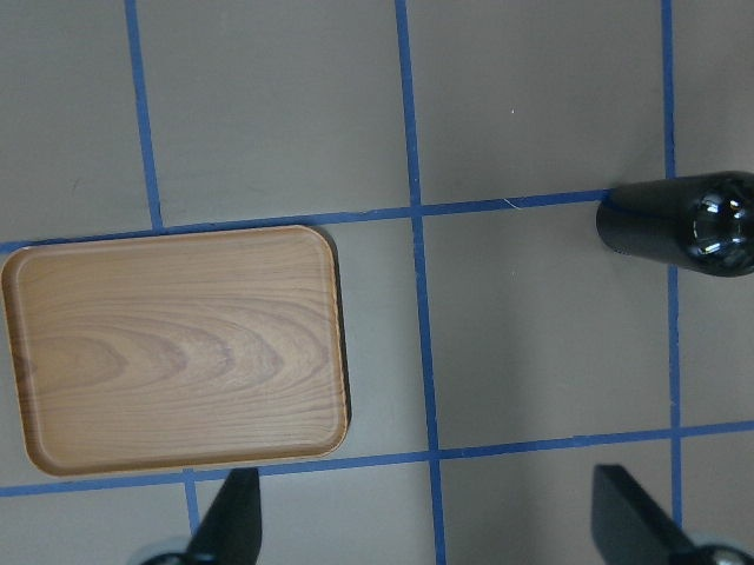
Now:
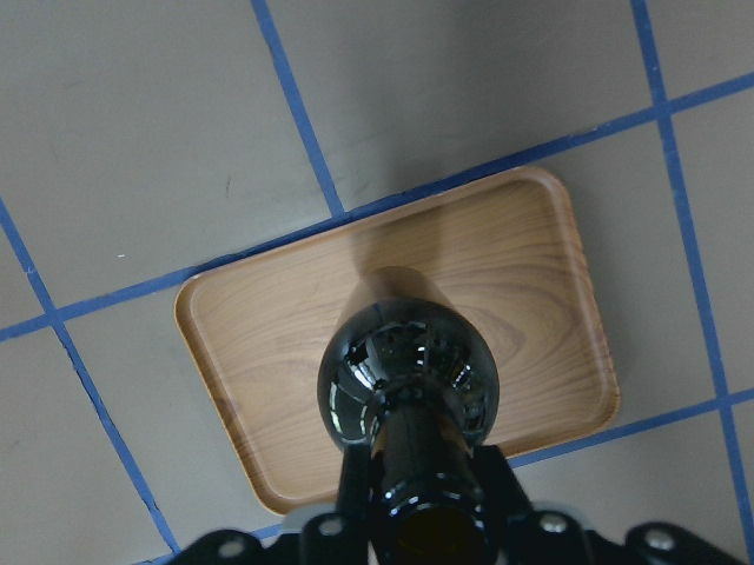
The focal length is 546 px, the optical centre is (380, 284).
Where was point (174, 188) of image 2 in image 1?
[32, 176]
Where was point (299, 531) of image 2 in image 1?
on the gripper
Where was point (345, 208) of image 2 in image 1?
[164, 225]
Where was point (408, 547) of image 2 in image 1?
moved
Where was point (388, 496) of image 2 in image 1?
moved
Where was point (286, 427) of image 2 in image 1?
[70, 395]
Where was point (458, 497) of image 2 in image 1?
moved
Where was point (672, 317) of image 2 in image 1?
[403, 374]
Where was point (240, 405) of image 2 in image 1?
[36, 367]
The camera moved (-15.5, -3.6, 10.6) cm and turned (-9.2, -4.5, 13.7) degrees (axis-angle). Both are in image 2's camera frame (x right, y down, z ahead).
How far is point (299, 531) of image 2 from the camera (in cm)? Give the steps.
Match in image 1: it moves with the camera, so can't triangulate
Depth by eye ≈ 11.4 cm
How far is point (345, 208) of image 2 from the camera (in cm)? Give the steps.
Match in image 1: (164, 225)
Lens distortion: small
Corrected for the turn = (164, 225) rotated by (9.2, 4.5, -13.7) degrees = (190, 186)
Shift in x = 190 − 345 = -155 px
Pixels from centre = 190 − 380 = -190 px
Depth = (focal length × move right − pixels from centre × move ahead) ÷ shift = (546 × (-15.5) − (-190) × 10.6) ÷ (-155) = (-8463 − (-2014)) ÷ (-155) = -6449 ÷ (-155) = 41.6 cm
